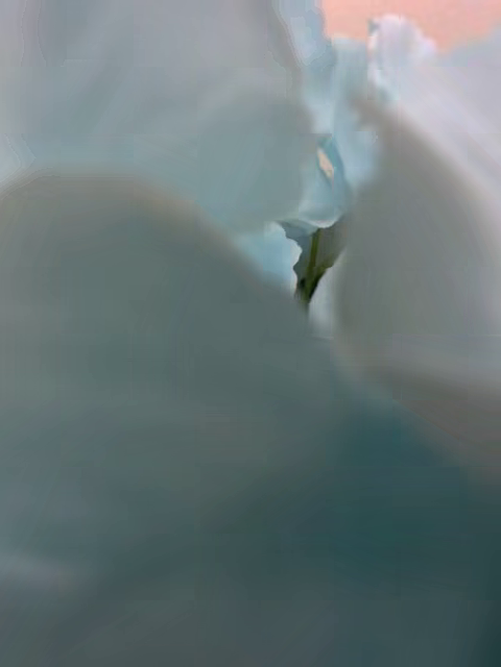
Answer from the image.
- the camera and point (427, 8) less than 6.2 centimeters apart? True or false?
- false
